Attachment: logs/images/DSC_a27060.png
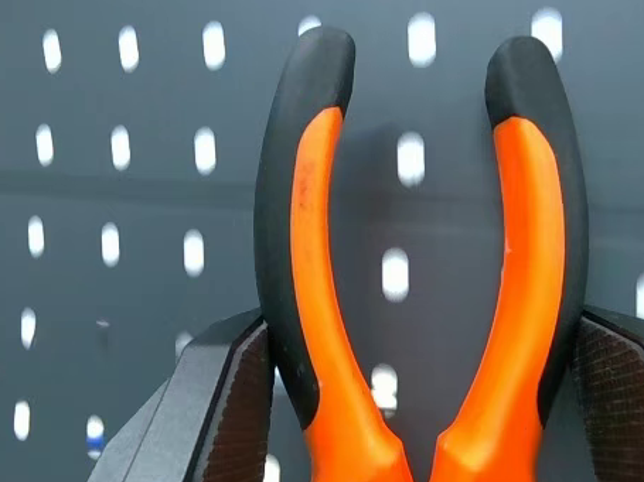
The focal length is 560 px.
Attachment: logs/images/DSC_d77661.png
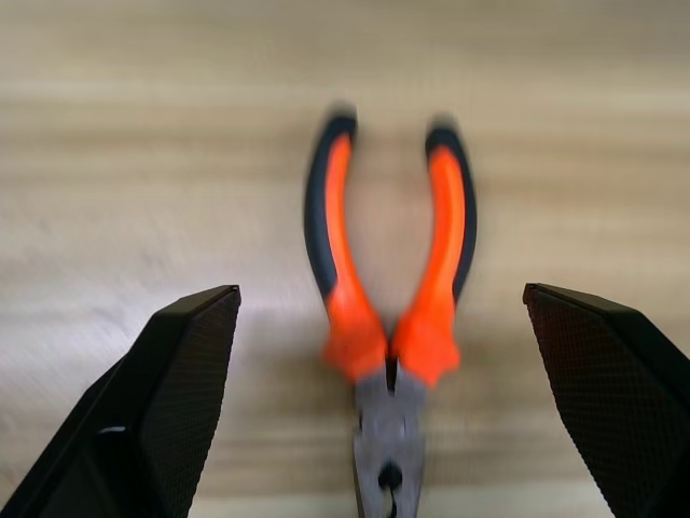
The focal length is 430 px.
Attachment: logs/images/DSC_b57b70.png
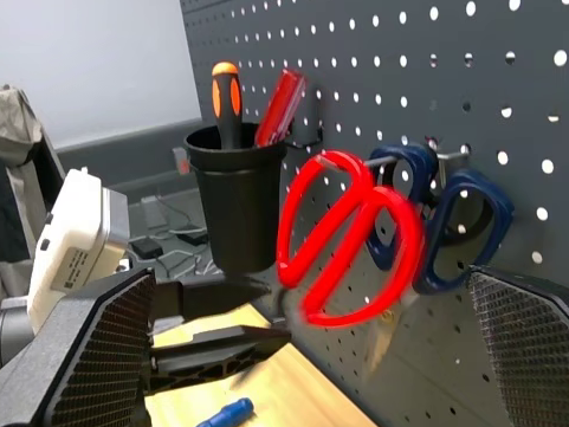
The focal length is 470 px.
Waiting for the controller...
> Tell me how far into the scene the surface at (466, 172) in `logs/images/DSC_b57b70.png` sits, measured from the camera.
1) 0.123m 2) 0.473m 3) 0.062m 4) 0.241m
4) 0.241m
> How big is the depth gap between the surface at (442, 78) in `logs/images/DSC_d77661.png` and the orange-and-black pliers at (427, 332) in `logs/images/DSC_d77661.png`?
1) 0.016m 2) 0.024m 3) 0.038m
3) 0.038m
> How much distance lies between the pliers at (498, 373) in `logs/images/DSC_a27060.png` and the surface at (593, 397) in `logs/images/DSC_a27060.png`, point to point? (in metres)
0.016m
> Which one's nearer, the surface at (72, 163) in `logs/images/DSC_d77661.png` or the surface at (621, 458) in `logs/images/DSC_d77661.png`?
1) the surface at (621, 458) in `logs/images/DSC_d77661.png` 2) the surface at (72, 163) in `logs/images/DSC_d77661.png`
1) the surface at (621, 458) in `logs/images/DSC_d77661.png`
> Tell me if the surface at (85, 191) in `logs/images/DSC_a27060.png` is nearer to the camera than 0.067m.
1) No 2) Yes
1) No
